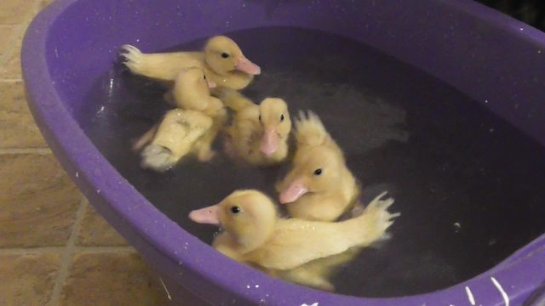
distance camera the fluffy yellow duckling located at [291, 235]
778 millimetres
